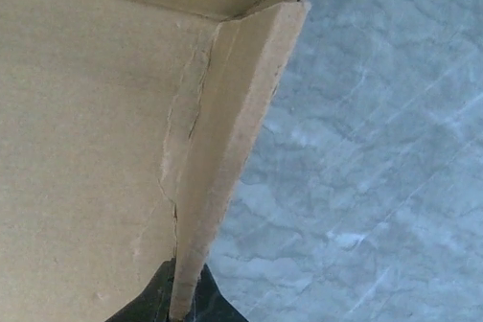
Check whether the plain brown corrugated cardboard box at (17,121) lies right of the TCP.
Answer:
no
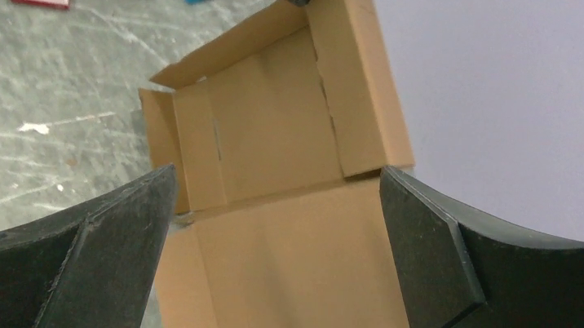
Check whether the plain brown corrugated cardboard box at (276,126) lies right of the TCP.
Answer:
no
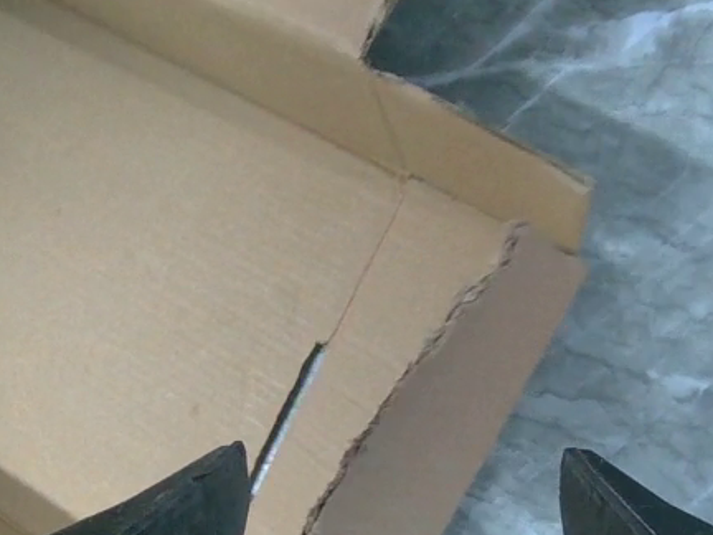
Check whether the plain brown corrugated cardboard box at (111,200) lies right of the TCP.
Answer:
no
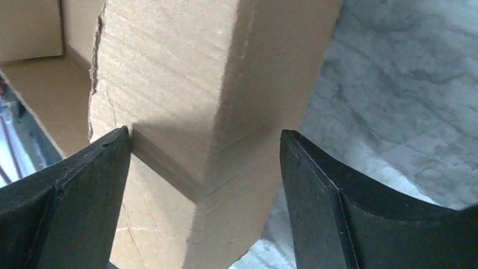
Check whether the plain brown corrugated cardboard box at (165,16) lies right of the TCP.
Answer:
no
